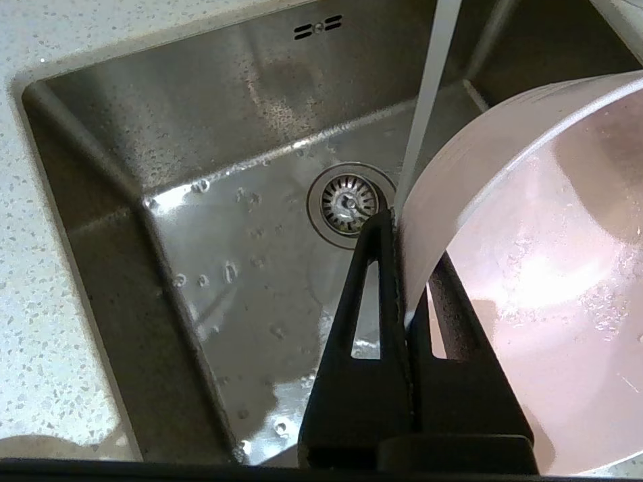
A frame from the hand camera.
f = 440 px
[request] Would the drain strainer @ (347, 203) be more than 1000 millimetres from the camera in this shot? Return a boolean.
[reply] False
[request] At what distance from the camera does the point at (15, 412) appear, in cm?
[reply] Its depth is about 25.7 centimetres.
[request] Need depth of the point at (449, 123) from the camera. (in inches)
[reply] I'd say 23.0 inches.
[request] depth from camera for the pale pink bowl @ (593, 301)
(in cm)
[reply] It's about 16.4 centimetres away.
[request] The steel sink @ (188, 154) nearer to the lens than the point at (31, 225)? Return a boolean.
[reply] False
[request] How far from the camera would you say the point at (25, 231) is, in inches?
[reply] About 11.6 inches from the camera.
